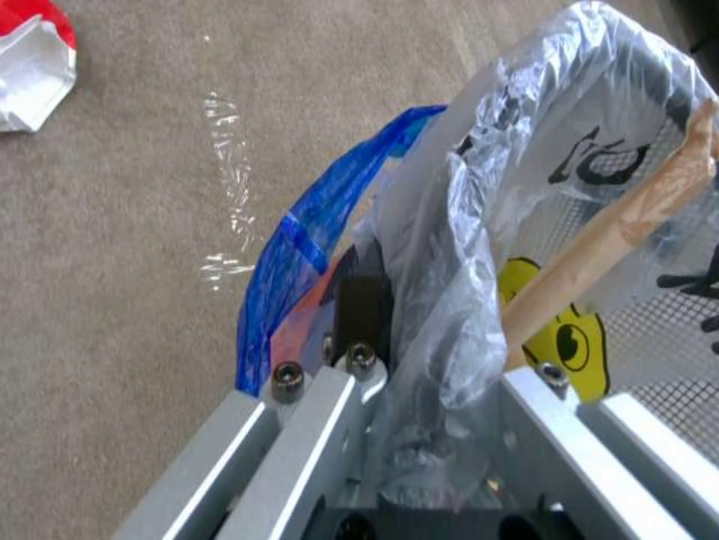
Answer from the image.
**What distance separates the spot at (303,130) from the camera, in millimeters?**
533

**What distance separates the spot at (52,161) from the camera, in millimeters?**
383

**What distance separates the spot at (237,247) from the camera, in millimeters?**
444

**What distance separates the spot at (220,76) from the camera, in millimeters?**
489

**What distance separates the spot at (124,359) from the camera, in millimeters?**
360

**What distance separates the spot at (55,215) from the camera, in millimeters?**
370

